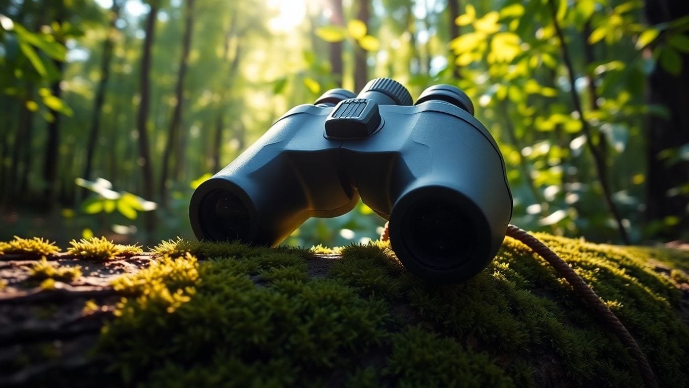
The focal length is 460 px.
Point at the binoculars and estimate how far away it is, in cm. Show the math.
Location: (374, 168)
Endpoints: (203, 183), (506, 180)
Size in pixels = √((506 - 203)² + (183 - 180)²) = 303 px
Real size ≈ 18.6 cm
Distance from the camera = focal length × real size / size in pixels = 460 × 18.6 / 303 = 28.2 cm
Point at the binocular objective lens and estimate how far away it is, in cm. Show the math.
Location: (439, 234)
Endpoints: (407, 212), (470, 255)
Size in pixels = √((470 - 407)² + (255 - 212)²) = 76 px
Real size ≈ 4.0 cm
Distance from the camera = focal length × real size / size in pixels = 460 × 4.0 / 76 = 24.2 cm
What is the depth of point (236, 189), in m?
0.28
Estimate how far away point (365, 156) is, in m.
0.28
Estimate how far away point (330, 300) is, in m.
0.23
